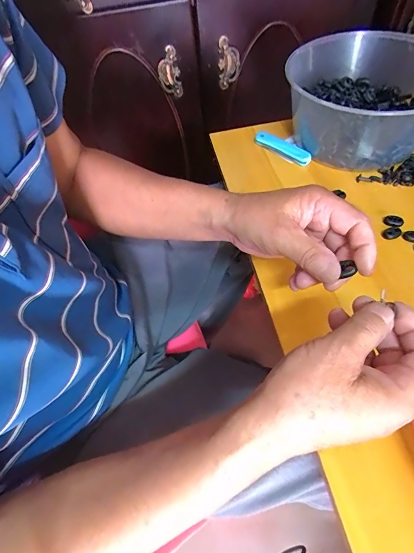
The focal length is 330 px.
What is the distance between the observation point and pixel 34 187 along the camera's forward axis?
0.257 meters

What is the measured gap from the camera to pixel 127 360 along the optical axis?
37.5cm

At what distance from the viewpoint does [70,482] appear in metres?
0.225

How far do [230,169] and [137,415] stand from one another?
35.8 centimetres

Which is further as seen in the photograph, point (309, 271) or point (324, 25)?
point (324, 25)

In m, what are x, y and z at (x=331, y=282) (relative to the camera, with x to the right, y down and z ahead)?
(0.104, 0.005, 0.271)

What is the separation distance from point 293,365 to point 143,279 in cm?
31.8

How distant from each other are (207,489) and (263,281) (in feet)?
0.754

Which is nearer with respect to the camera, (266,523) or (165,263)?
(165,263)

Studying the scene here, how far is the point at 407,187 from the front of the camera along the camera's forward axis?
1.461 ft

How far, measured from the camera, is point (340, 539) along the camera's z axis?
2.025 feet

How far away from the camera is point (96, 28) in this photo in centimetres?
56.9

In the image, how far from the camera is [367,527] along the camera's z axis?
24.6 centimetres

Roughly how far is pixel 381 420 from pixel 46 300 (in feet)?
0.790

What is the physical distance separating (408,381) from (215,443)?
0.121 meters

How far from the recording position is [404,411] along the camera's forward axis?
0.189 metres

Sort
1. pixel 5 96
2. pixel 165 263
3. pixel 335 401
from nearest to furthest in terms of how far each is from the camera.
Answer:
1. pixel 335 401
2. pixel 5 96
3. pixel 165 263

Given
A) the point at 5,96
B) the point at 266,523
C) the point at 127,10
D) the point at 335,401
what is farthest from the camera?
the point at 266,523

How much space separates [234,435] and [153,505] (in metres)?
0.062

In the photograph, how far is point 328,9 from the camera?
68.8 cm

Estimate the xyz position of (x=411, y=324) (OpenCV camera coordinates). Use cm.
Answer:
(13.9, 3.3, 22.2)

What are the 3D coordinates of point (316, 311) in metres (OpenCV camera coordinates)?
(0.117, 0.038, 0.349)

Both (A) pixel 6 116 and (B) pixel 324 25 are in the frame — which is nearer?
(A) pixel 6 116
